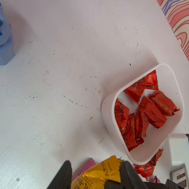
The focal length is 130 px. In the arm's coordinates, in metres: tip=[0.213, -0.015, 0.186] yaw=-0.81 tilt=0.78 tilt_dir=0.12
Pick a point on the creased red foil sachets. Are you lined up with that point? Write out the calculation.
Creased red foil sachets: pixel (150, 112)
Where the gripper would land if it went straight down: (49, 135)
Gap right in the image ≈ 0.251 m
Gap up in the image ≈ 0.040 m
Image right, in the arm's axes = (cos(yaw), sin(yaw)) = (cos(-0.81), sin(-0.81)) = (0.689, -0.724)
Image up, in the arm's axes = (-sin(yaw), cos(yaw)) = (0.724, 0.689)
Move = gap right × image right + gap up × image up = 0.251 × (0.689, -0.724) + 0.040 × (0.724, 0.689) = (0.202, -0.154) m
New position = tip + move = (0.213, -0.015) + (0.202, -0.154) = (0.415, -0.169) m
Length of the move = √(0.202² + (-0.154)²) = 0.254 m
Lined up (within 0.02 m)? 0.254 ≥ 0.02, so no
